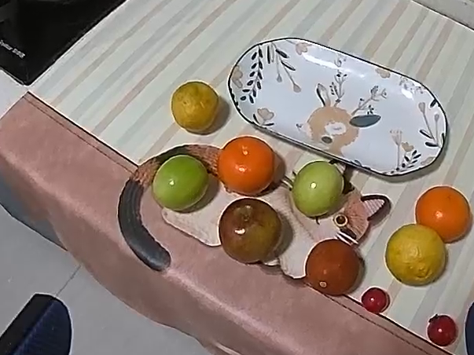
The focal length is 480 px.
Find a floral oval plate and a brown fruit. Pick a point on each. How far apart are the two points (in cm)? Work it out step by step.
Floral oval plate: at (334, 103), depth ≈ 61.0 cm
Brown fruit: at (334, 266), depth ≈ 45.6 cm
Difference in the image plane ≈ 17.6 cm
Depth difference = 61.0 - 45.6 = 15.4 cm
Total distance = √(difference in the image plane² + depth difference²) = √(17.6² + 15.4²) = 23.4 cm
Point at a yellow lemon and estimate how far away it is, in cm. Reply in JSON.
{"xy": [413, 252], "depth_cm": 45.8}
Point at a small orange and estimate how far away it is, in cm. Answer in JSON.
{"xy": [443, 210], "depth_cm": 49.0}
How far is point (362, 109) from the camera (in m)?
0.61
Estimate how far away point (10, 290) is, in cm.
124.0
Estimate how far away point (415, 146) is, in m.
0.57
